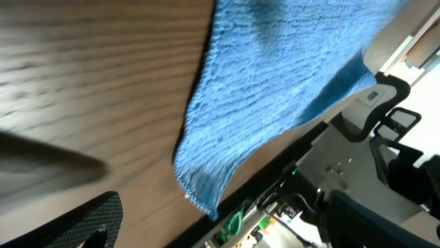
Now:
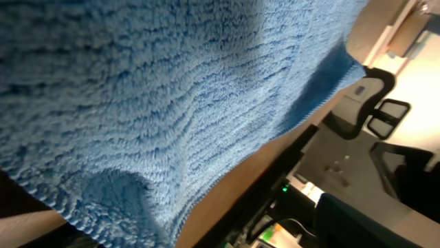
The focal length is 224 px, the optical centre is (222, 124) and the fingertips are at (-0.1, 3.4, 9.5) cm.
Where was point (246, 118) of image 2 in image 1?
[282, 106]
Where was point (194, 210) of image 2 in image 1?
[238, 169]
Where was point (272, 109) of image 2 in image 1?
[298, 102]
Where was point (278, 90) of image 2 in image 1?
[305, 89]
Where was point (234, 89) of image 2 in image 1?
[282, 86]
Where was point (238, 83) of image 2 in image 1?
[286, 82]
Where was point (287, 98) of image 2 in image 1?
[310, 95]
